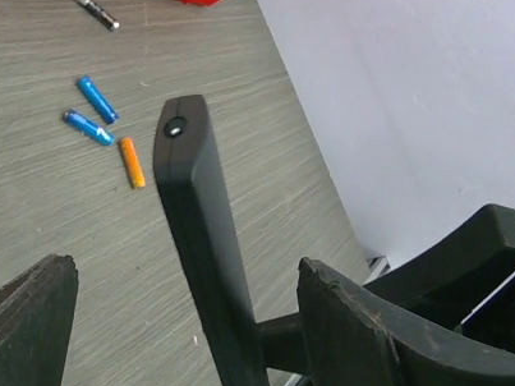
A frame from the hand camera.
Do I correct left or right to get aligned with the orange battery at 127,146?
left
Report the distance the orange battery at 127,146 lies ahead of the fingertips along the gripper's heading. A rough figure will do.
about 0.22 meters
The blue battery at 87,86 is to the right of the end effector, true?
nope
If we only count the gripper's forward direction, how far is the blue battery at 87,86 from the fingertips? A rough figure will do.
about 0.25 meters
